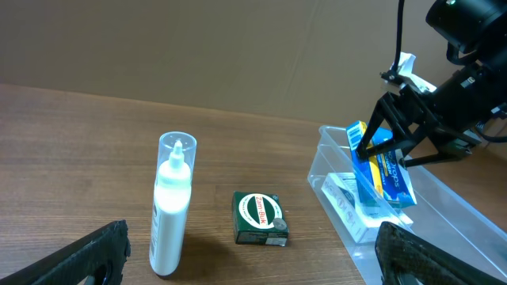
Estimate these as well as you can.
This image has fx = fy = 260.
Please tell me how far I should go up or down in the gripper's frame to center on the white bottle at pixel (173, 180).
0.044 m down.
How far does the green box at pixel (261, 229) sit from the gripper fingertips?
0.215 m.
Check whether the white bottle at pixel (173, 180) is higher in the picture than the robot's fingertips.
Yes.
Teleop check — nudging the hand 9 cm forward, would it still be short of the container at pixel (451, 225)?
Yes.
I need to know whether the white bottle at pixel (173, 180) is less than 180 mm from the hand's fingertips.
Yes.
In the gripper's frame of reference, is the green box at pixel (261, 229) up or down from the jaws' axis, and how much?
0.150 m down.
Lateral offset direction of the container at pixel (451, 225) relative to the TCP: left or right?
Right.
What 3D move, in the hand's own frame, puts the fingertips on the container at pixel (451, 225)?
0.248 m right, 0.160 m down and 0.171 m forward.
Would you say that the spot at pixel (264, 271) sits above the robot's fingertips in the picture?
No.
